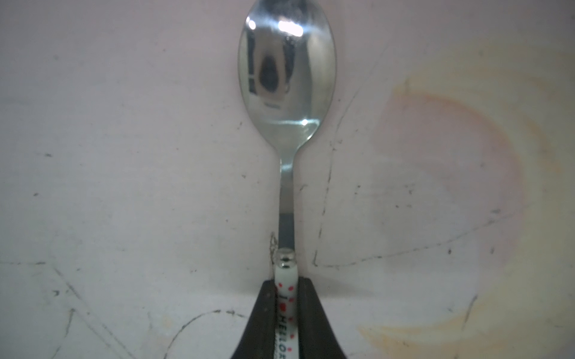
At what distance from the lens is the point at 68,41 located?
8.4 centimetres

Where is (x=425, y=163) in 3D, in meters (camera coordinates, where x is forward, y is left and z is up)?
(0.090, -0.063, 0.005)

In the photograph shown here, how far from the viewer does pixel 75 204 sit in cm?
9.5

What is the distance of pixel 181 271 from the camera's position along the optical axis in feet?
0.326

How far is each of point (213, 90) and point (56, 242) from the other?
4.07 inches

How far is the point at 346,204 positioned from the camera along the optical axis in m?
0.093

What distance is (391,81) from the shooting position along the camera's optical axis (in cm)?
8.5

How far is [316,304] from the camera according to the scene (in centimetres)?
7.6

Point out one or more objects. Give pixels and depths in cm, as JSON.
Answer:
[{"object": "white-handled spoon", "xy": [287, 77], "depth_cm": 7.9}]

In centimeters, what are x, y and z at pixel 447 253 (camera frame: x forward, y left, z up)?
(9.6, -7.8, -3.5)

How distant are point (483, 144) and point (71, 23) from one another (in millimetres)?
183

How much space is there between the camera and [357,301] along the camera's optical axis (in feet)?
0.332

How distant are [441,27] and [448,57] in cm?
1.2

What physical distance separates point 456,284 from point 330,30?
0.406ft

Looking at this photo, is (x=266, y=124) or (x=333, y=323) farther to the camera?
(x=333, y=323)

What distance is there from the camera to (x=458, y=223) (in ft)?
0.309
